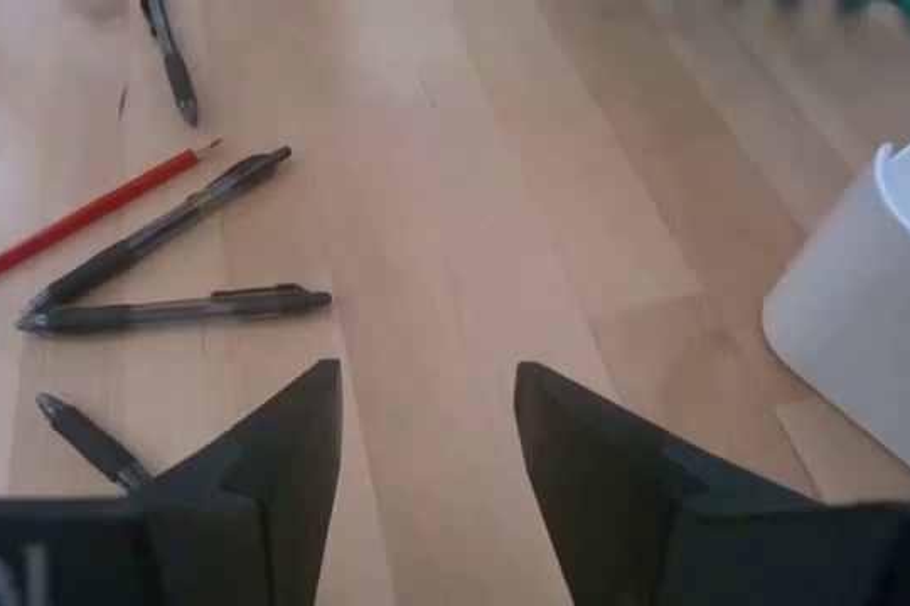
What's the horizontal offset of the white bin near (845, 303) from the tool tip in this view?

Right: 11.9 centimetres

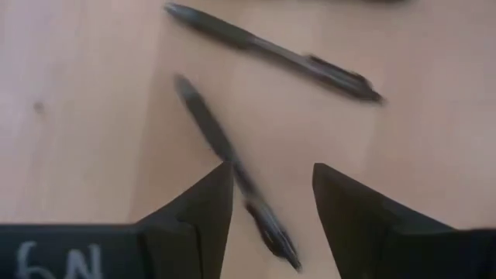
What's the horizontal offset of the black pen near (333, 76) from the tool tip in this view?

Right: 4.2 centimetres

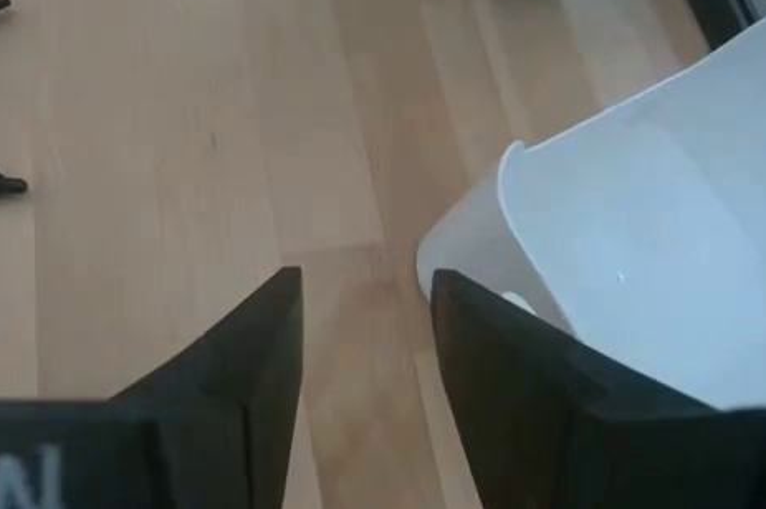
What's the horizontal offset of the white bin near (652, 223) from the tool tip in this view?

Right: 16.3 centimetres

